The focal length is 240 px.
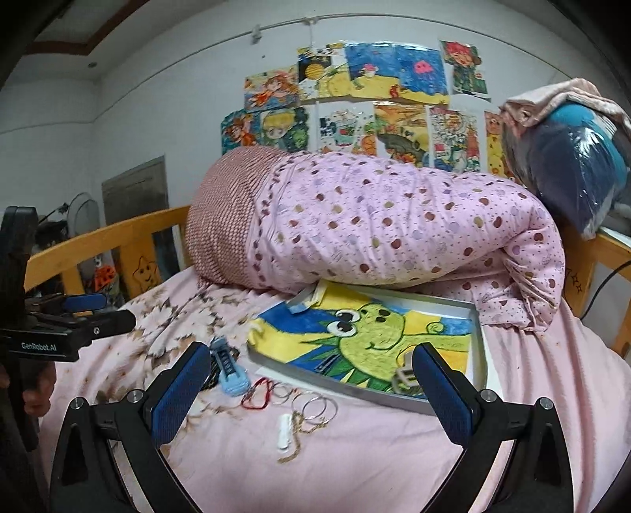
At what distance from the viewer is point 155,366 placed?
0.327 m

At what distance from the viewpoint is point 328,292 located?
1.707 feet

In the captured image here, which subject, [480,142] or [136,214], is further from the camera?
[136,214]

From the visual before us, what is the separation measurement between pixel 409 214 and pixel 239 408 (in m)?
0.417

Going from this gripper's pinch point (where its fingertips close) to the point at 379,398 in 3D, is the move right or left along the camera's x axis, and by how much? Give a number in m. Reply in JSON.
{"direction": "right", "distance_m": 0.083}

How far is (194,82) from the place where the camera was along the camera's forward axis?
1.014 m

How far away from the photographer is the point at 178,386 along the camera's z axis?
0.246 feet

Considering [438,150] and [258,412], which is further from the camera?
[438,150]

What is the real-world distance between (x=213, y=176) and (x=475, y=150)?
117.3 centimetres

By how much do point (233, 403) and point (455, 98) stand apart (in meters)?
1.423

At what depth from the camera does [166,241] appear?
1.506 m

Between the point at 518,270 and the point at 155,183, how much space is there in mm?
1856

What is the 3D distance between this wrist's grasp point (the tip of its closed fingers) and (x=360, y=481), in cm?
18.1

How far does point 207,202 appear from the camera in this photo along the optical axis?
1.909 feet

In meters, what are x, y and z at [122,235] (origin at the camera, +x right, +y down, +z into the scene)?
(-0.470, -0.098, 0.465)

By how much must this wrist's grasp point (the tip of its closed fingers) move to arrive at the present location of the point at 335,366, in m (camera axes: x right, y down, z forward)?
(0.035, 0.100, 0.216)

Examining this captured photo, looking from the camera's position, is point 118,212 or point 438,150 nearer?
point 438,150

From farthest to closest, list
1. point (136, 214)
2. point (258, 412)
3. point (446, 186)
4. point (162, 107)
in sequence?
point (136, 214) > point (162, 107) > point (446, 186) > point (258, 412)

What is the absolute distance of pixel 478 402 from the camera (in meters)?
0.060

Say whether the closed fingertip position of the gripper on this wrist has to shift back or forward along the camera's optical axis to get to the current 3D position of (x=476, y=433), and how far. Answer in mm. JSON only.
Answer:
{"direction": "back", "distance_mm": 82}

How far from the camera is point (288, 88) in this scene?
0.954 m

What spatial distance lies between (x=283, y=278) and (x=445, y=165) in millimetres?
990

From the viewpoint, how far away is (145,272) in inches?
21.83

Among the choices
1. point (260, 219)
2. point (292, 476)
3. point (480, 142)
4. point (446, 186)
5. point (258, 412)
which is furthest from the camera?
point (480, 142)

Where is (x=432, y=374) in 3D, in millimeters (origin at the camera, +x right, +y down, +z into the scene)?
(50, 41, 86)

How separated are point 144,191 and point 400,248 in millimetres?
1744

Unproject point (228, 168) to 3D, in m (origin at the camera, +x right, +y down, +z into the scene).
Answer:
(-0.238, -0.309, 0.626)
